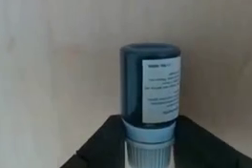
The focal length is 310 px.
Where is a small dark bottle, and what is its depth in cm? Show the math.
Position in the image: (149, 87)
Opposite edges: (121, 115), (176, 115)
Span in the image = 176 − 121 = 55 px
Physical span ≈ 1.6 cm
Distance from the camera = focal length × physical span ÷ span in the image = 310 × 1.6 ÷ 55 = 9.0 cm
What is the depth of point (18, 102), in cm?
12.2
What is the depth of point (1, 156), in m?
0.13
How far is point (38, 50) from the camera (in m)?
0.11
